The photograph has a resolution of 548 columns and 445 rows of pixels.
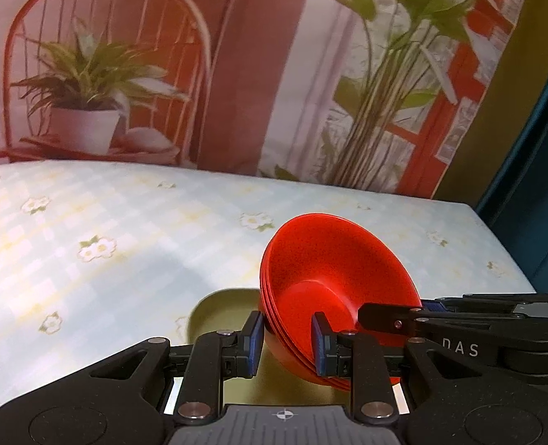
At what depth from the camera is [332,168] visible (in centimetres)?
58.9

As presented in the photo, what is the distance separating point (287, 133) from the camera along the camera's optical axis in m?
0.536

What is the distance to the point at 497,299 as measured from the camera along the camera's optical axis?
16.8 centimetres

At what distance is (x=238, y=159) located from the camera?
563mm

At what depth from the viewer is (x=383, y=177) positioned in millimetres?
595

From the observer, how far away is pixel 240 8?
15.02 inches

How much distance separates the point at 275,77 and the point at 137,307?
39.4 cm

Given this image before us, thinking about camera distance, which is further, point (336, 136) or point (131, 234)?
point (336, 136)

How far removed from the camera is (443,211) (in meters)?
0.575

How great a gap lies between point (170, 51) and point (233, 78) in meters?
0.113

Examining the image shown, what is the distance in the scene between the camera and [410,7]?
38.4cm

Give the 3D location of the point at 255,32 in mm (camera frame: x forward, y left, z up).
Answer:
(411, 30, 291)

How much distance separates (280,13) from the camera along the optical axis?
0.393 meters

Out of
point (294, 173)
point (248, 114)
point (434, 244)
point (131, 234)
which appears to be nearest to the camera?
point (131, 234)

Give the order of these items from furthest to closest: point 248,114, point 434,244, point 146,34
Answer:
point 248,114
point 434,244
point 146,34

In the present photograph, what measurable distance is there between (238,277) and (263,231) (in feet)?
0.280

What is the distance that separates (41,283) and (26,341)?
0.069 m

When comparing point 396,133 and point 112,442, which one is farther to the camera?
point 396,133

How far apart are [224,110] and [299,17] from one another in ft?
0.652

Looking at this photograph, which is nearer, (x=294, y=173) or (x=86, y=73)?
(x=86, y=73)

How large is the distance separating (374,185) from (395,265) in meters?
0.430

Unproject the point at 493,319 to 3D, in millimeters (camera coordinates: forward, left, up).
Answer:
(119, -107, -46)

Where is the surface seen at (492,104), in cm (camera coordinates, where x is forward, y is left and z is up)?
(51.2, -46.2, 26.5)
